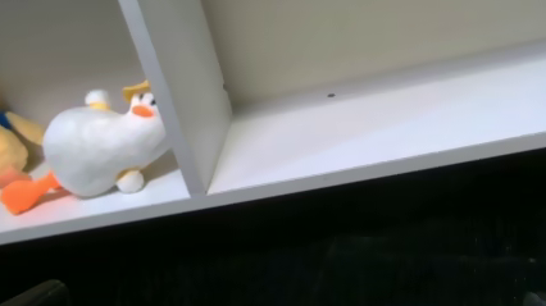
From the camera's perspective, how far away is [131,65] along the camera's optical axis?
45.0 cm

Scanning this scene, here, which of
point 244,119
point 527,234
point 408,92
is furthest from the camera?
point 244,119

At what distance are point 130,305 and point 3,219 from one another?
0.441ft

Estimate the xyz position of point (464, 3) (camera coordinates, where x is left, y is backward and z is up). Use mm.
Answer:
(-208, -458, 163)

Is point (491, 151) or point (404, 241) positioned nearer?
point (491, 151)

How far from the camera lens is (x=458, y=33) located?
0.472m

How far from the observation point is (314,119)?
409 mm

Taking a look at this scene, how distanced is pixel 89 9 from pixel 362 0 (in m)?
0.283

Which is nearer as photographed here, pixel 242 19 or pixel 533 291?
pixel 533 291

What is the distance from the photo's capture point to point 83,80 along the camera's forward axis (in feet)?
1.494

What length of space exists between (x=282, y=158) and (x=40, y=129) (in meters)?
0.290

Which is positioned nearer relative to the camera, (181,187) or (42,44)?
(181,187)

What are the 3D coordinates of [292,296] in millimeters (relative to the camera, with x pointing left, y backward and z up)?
(-16, -329, -113)

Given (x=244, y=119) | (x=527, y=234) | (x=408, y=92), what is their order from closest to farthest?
(x=527, y=234), (x=408, y=92), (x=244, y=119)

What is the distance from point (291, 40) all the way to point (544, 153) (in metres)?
0.273

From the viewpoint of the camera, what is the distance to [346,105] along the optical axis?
42.2 centimetres

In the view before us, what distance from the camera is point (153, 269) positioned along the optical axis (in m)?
0.399

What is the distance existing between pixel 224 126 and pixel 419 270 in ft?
0.743

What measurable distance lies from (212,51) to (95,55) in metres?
0.124

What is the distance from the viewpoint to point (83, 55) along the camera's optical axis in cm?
44.4

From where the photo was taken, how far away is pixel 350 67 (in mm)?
488

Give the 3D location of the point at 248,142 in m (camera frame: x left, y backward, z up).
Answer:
(0.023, -0.391, 0.009)

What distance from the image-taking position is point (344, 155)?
326 mm
